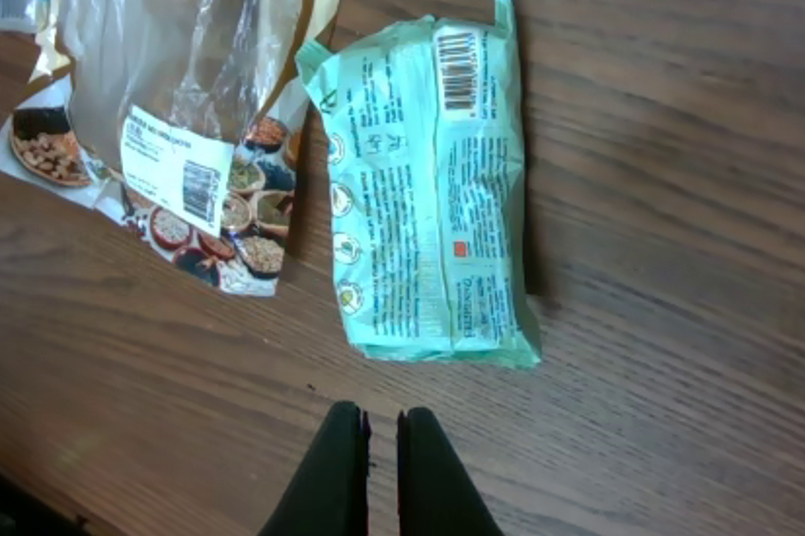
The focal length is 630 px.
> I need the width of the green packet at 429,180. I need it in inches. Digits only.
2.6
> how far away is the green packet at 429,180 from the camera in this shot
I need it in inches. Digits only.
8.3
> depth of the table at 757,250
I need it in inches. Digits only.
7.8
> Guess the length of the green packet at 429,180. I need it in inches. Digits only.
4.6
